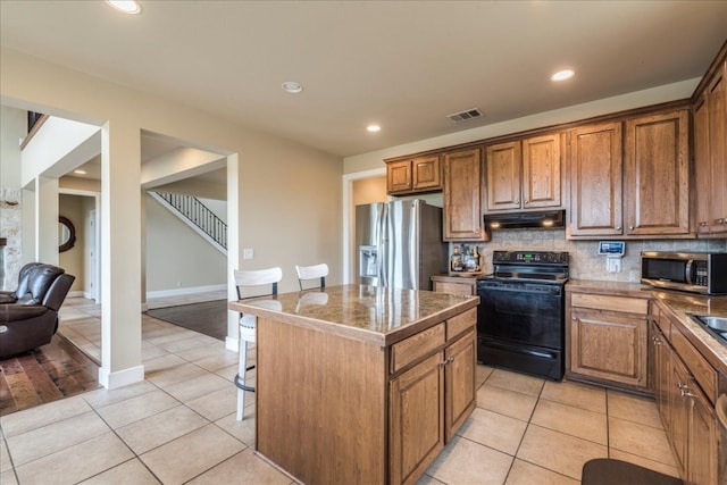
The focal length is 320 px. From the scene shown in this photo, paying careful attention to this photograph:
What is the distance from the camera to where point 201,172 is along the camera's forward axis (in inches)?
186

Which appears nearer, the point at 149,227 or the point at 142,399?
the point at 142,399

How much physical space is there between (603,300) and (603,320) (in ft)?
0.58

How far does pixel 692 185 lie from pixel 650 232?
0.44 metres

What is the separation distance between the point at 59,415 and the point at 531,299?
12.8 feet

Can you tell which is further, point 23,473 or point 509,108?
point 509,108

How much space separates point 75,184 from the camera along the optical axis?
256 inches

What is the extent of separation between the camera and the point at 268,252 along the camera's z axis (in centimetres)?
402

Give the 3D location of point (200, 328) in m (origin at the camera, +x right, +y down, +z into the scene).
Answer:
(-2.44, 1.29, 4.77)

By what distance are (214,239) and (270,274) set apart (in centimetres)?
703

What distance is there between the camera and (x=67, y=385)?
2818 mm

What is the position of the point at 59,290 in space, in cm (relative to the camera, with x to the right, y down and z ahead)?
(-365, 57, 384)

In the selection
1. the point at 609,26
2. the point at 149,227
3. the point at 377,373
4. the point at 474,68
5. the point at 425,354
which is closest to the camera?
the point at 377,373

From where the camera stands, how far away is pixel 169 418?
2.30m

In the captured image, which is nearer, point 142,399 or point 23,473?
point 23,473

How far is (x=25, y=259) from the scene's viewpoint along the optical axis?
237 inches

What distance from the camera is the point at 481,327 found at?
3275 millimetres

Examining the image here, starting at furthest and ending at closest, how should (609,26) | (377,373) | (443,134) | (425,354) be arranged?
1. (443,134)
2. (609,26)
3. (425,354)
4. (377,373)

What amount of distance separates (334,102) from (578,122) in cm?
231

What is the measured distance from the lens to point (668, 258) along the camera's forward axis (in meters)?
2.53

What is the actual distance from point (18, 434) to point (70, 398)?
1.71 ft

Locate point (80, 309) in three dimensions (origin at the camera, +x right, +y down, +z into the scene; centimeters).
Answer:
(-546, 129, 616)

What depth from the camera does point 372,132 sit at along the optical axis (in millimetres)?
4000
